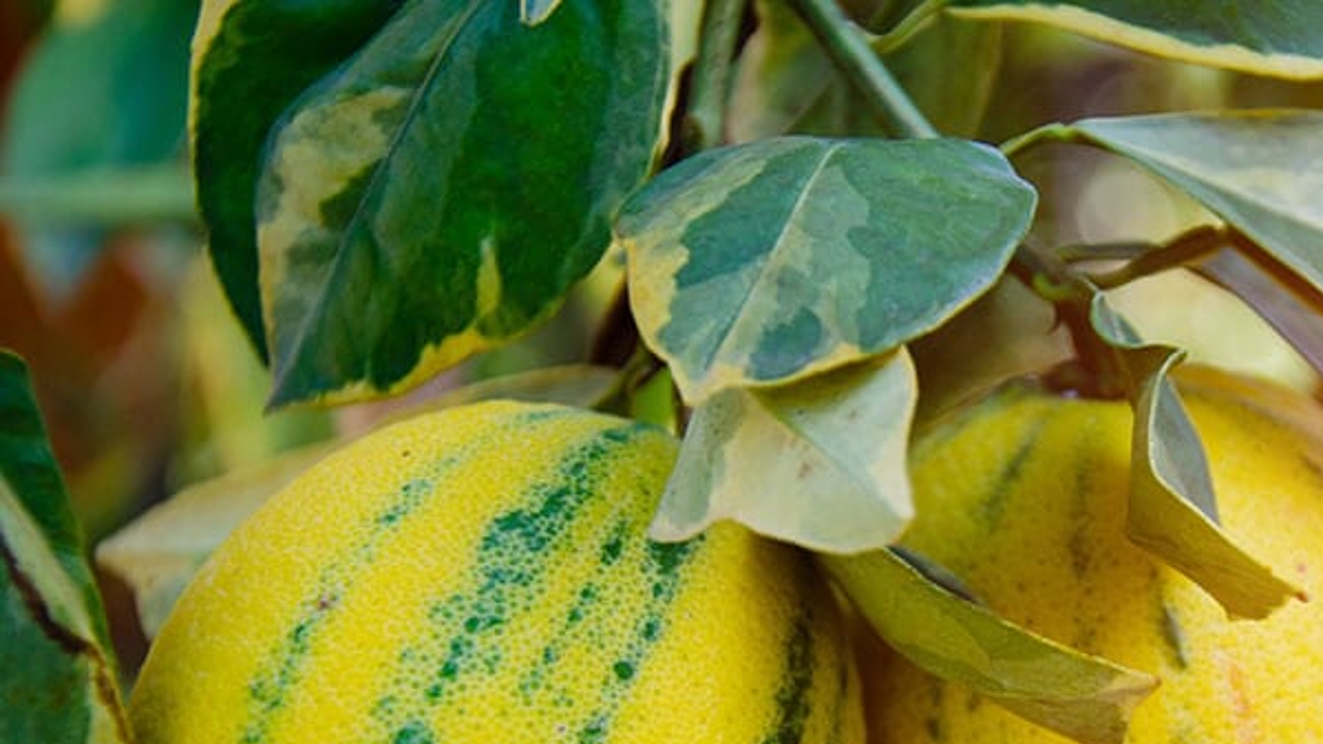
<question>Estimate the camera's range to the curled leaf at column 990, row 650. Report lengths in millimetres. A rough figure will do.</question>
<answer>It's about 267 mm away.</answer>
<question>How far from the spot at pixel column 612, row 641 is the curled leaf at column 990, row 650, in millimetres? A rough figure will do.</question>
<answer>approx 39 mm</answer>
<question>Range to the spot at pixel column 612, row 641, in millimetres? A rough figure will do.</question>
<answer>Around 279 mm.</answer>
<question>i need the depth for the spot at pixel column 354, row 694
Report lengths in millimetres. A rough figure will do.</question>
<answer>Close to 274 mm.</answer>
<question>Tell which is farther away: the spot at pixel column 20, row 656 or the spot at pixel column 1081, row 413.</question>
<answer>the spot at pixel column 1081, row 413</answer>
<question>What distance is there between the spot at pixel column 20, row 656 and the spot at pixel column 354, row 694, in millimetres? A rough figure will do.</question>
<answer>Roughly 31 mm.</answer>
